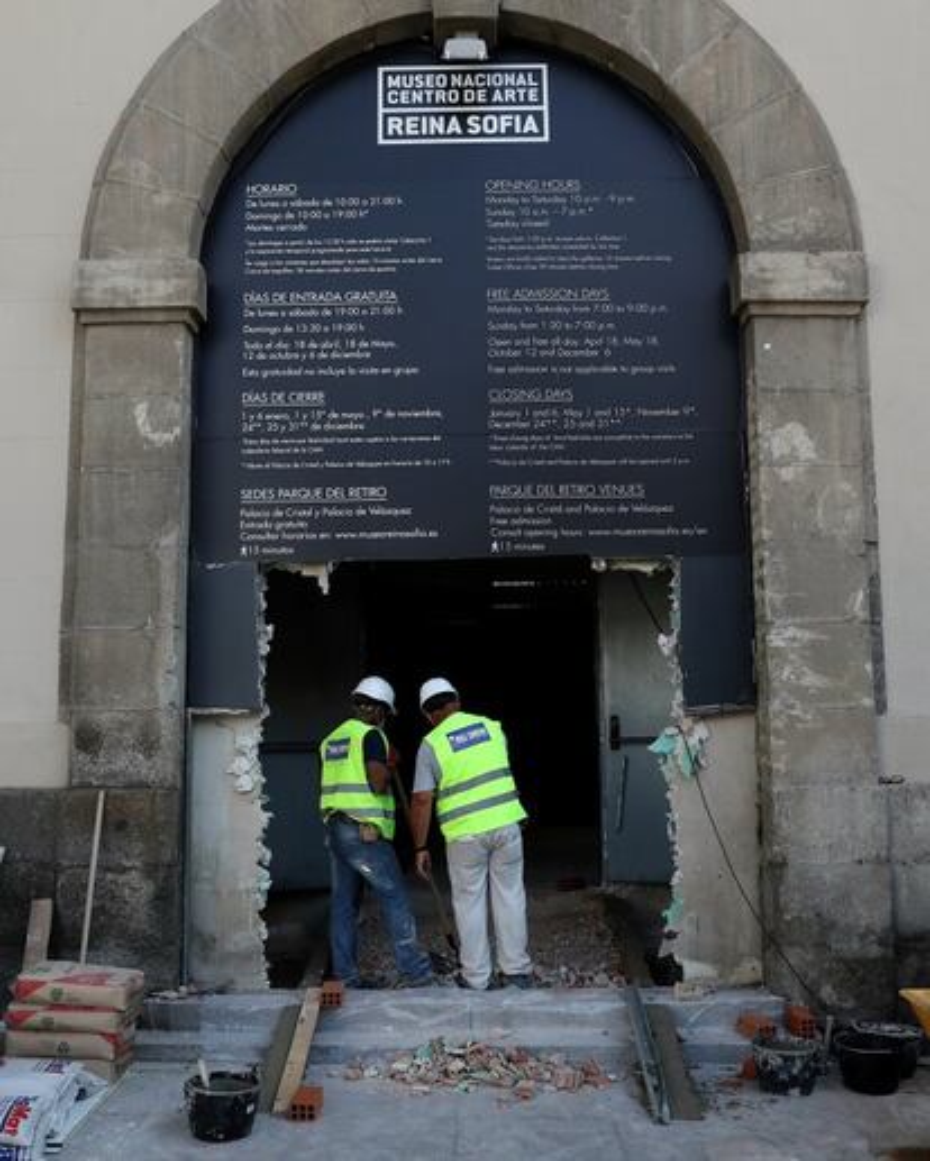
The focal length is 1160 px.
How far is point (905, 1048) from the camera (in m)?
5.602
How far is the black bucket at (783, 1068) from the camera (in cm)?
544.1
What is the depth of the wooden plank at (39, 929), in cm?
616.0
